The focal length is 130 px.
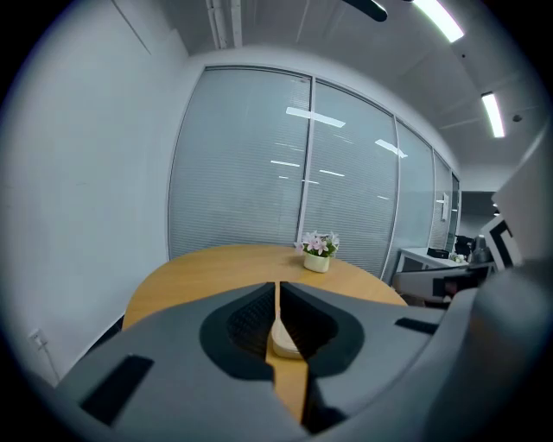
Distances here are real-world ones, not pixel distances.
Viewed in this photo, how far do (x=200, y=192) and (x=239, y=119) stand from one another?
626mm

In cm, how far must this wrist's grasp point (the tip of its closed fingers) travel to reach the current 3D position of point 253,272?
43.6

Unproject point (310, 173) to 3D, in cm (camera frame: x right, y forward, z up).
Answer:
(25.9, 95.6, 36.5)

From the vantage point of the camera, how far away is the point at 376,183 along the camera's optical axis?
3.428 feet

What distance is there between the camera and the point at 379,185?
41.43 inches

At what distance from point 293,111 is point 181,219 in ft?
4.001

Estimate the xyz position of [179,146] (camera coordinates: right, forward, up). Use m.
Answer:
(-0.746, 0.777, 0.573)

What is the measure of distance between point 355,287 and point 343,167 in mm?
932

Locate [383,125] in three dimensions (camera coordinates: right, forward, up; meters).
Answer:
(1.151, 0.987, 1.040)

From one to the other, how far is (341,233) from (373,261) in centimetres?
55.9

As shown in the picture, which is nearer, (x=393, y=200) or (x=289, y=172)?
(x=289, y=172)

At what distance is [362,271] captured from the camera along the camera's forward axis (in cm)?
60.3

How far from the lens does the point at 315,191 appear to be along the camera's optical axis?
97.8 centimetres

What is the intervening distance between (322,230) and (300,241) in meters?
0.212

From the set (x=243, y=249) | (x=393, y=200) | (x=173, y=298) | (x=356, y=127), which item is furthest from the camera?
(x=393, y=200)

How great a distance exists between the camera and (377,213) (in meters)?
1.084

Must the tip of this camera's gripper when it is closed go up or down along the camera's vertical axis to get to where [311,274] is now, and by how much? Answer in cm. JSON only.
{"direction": "down", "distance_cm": 18.3}

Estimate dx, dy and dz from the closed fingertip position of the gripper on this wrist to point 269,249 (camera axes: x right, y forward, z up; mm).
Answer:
(-59, 720, -128)

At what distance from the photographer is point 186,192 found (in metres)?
0.835

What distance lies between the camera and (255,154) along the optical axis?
877 millimetres

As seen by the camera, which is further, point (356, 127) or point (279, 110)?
point (356, 127)

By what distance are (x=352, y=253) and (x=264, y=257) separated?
0.873 meters

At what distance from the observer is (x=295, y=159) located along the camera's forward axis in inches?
36.41

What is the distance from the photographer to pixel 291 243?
998 mm

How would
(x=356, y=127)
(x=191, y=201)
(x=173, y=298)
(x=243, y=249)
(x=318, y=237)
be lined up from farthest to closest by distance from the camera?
(x=356, y=127) > (x=191, y=201) > (x=243, y=249) > (x=318, y=237) > (x=173, y=298)

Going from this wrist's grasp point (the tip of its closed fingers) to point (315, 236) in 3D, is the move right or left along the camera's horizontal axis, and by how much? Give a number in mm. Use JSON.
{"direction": "right", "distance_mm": 173}

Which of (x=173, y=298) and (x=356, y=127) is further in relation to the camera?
(x=356, y=127)
